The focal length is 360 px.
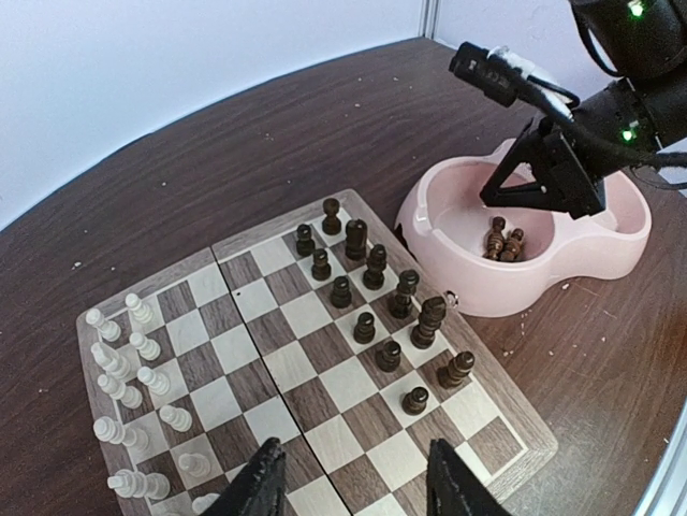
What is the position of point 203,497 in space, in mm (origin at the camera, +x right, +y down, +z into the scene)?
(-93, 142, 181)

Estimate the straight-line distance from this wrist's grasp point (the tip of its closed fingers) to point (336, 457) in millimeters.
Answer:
130

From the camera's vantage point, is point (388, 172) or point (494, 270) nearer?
point (494, 270)

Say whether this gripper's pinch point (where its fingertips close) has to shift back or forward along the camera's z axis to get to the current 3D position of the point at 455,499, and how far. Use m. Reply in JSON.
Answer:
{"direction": "back", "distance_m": 0.029}

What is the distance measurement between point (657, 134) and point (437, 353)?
21.4 cm

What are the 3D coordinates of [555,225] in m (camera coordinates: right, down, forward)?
(0.181, -0.038, 0.288)

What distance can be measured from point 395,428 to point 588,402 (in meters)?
0.17

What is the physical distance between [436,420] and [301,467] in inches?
3.63

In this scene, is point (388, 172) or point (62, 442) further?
point (388, 172)

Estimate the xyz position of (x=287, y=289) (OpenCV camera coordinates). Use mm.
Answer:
(-51, 16, 275)

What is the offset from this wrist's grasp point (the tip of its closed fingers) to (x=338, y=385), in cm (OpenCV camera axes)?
(-1.1, 2.5, 14.0)

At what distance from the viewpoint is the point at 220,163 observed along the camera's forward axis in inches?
15.76

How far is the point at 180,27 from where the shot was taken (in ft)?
1.29

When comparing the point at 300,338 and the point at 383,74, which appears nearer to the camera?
the point at 300,338

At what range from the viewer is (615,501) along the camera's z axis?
19.3cm

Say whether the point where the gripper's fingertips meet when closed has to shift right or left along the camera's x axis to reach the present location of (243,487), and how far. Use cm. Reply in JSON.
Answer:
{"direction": "left", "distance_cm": 2.5}

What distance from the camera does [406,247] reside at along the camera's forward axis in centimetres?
31.4

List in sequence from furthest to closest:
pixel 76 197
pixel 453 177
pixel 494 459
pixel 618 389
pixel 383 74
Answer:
pixel 383 74 > pixel 76 197 > pixel 453 177 > pixel 618 389 > pixel 494 459

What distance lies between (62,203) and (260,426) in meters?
0.41

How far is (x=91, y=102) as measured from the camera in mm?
375

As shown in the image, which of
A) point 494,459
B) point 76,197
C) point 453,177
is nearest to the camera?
point 494,459

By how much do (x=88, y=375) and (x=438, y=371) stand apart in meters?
0.27

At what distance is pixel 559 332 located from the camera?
0.924 ft

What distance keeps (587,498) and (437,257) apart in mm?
233

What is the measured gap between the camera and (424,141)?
1.407ft

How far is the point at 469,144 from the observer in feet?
1.41

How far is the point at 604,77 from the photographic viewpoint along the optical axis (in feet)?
1.53
